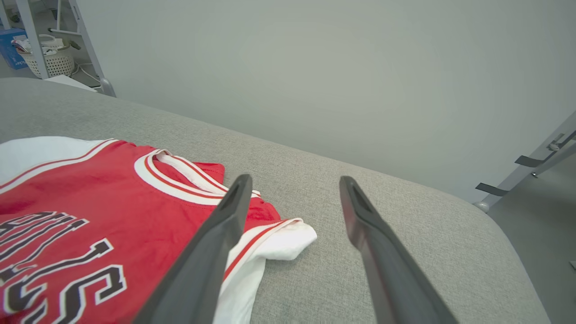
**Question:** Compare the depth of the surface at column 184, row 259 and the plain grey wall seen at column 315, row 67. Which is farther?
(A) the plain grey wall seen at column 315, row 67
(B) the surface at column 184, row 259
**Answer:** (A) the plain grey wall seen at column 315, row 67

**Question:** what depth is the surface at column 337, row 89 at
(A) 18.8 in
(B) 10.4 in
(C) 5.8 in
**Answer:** (A) 18.8 in

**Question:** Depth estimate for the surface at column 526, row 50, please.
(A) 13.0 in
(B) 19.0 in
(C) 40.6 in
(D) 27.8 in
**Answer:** (A) 13.0 in

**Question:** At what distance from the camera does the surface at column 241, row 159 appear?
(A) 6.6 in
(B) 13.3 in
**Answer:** (B) 13.3 in

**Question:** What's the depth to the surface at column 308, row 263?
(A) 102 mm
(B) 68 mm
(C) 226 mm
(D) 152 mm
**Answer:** (C) 226 mm

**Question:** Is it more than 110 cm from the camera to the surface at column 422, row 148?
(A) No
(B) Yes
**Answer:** (A) No

